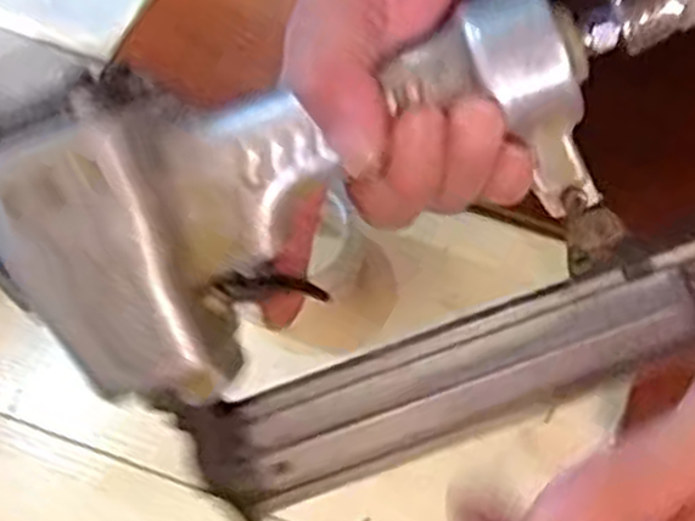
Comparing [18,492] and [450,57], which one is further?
[18,492]

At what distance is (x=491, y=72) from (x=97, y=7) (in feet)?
1.573

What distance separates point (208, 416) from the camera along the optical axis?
33.4cm

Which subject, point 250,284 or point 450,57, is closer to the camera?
point 450,57

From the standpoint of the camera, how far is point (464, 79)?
0.289 m

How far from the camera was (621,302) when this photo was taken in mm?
315

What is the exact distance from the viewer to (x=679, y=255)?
0.308 m

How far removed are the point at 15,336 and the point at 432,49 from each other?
15.63 inches

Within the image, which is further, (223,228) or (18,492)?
(18,492)

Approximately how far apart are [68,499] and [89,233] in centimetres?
30.4

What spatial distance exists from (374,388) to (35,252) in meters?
0.120

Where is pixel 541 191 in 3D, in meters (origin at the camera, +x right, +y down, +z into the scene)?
(0.066, -0.023, 0.306)

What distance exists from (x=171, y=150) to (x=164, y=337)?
0.061 metres

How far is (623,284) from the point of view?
315 millimetres

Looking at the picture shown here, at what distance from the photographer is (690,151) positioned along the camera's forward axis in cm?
67.8

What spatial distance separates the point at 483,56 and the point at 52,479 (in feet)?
1.308

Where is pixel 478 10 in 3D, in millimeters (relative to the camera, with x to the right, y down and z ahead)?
(42, -80, 289)

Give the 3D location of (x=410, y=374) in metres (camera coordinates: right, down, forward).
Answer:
(0.023, 0.040, 0.330)

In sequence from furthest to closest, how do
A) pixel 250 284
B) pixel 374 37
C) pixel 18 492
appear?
pixel 18 492, pixel 250 284, pixel 374 37

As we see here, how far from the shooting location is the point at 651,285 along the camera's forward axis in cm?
31.2

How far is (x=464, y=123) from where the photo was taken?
0.289m

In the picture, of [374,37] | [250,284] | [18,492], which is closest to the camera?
[374,37]

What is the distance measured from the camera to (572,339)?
31.9 centimetres
